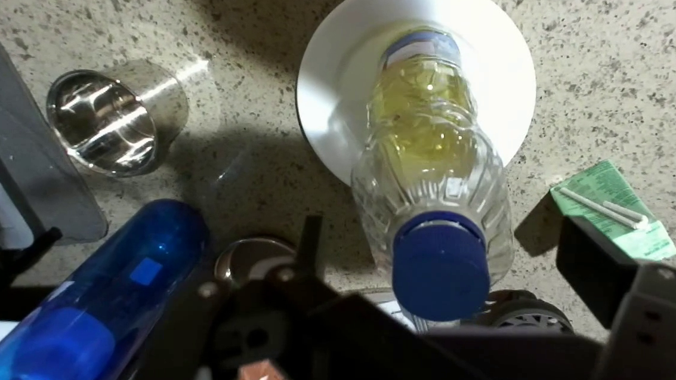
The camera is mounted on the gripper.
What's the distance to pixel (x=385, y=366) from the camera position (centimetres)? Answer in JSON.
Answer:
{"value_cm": 7.8}
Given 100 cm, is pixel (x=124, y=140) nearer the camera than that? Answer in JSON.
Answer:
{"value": true}
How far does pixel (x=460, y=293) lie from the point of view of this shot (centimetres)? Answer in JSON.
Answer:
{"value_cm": 16.9}
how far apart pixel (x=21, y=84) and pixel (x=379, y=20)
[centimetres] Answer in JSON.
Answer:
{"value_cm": 40.1}
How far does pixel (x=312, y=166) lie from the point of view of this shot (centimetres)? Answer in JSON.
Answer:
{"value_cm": 48.5}
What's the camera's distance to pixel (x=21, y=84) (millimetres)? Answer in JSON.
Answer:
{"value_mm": 497}
